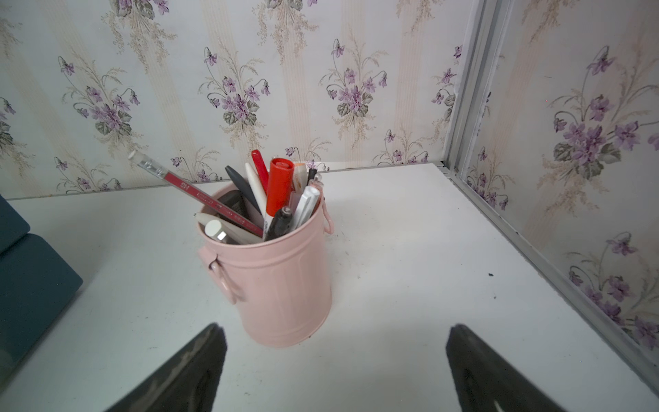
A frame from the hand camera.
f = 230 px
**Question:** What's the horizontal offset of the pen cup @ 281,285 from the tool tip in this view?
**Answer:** Left 3.6 centimetres

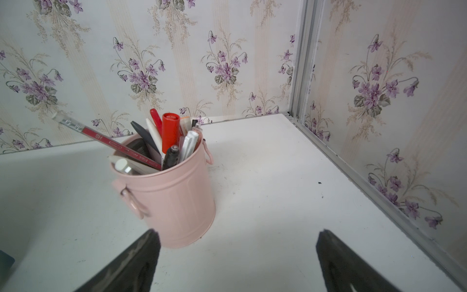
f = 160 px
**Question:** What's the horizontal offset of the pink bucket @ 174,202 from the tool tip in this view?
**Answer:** Left 6.1 centimetres

